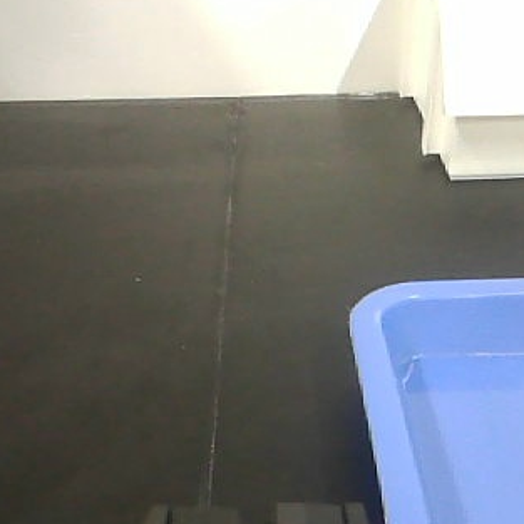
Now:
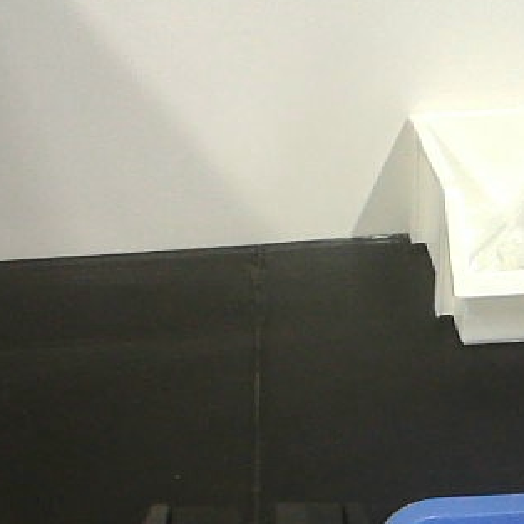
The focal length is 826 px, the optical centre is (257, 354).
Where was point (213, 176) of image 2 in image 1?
[191, 15]
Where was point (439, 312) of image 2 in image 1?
[426, 151]
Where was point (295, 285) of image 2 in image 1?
[274, 130]
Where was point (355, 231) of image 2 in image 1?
[341, 87]
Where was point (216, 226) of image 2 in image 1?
[193, 74]
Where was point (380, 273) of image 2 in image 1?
[365, 122]
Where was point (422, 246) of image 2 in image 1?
[410, 100]
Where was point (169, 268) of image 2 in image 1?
[141, 113]
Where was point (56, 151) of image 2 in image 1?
out of view
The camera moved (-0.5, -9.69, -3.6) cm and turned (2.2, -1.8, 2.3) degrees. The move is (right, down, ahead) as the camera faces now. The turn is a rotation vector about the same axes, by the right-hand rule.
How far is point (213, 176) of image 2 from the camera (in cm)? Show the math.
In image 1: (191, 15)
Lens distortion: small
With the camera's turn undone = (191, 15) rotated by (-2.2, 1.8, -2.3) degrees = (205, 55)
Disparity in y = 55 − 176 = -121 px
Pixels from centre = 55 − 354 = -299 px
Depth = (focal length × move down − pixels from centre × move ahead) / disparity = (826 × (-9.69) − (-299) × (-3.6)) / (-121) = (-8003.94 − 1076.4) / (-121) = -9080.34 / (-121) = 75.0 cm
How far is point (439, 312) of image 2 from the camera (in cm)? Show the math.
In image 1: (426, 151)
Lens distortion: small
With the camera's turn undone = (426, 151) rotated by (-2.2, 1.8, -2.3) degrees = (444, 176)
Disparity in y = 176 − 312 = -136 px
Pixels from centre = 176 − 354 = -178 px
Depth = (focal length × move down − pixels from centre × move ahead) / disparity = (826 × (-9.69) − (-178) × (-3.6)) / (-136) = (-8003.94 − 640.8) / (-136) = -8644.74 / (-136) = 63.6 cm
